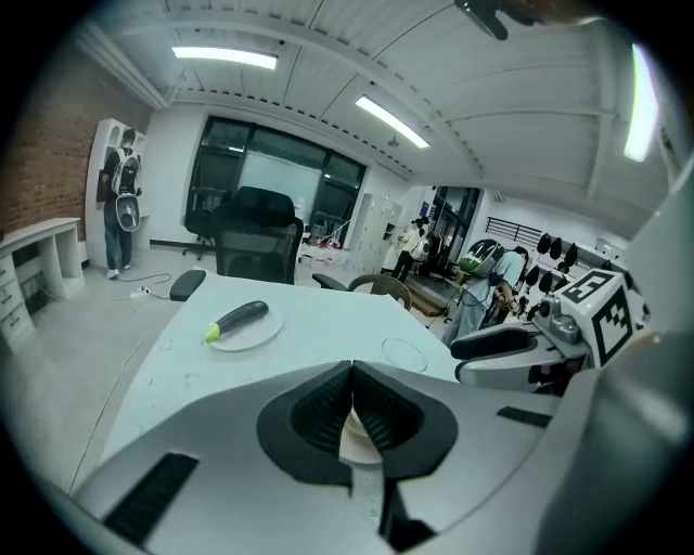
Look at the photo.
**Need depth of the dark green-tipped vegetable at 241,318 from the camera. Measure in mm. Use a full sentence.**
The camera sees the dark green-tipped vegetable at 241,318 at a depth of 290 millimetres.

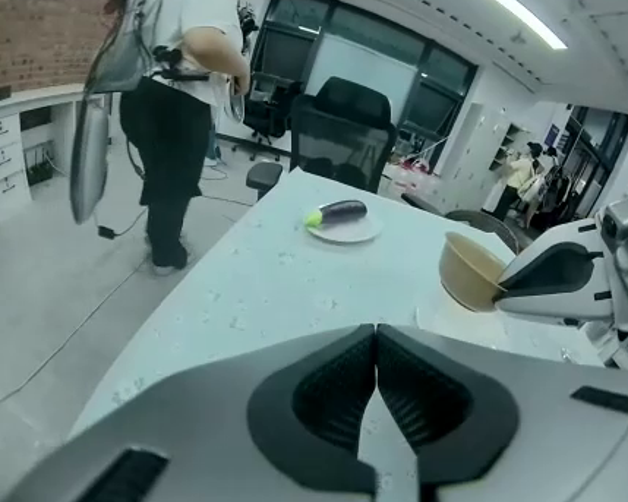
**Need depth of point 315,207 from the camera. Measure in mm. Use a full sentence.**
The camera sees point 315,207 at a depth of 461 millimetres.

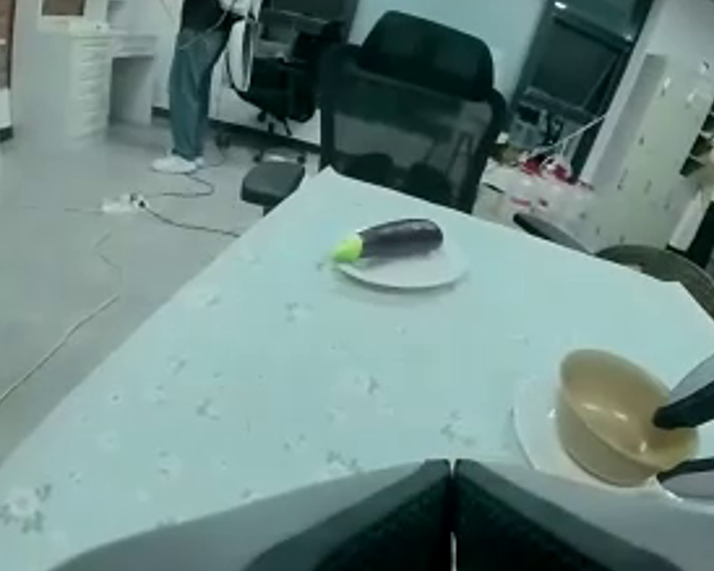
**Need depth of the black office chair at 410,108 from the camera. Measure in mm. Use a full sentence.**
The camera sees the black office chair at 410,108 at a depth of 947 millimetres.

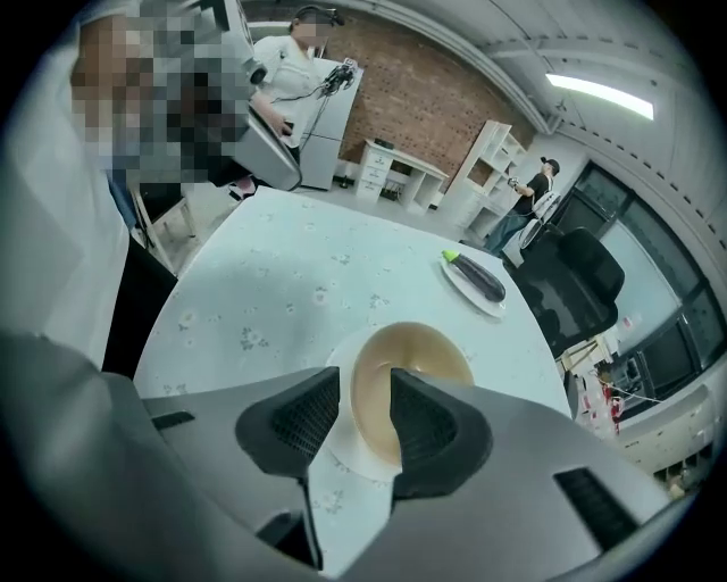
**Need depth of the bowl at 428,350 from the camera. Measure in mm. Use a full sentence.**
The camera sees the bowl at 428,350 at a depth of 162 millimetres.

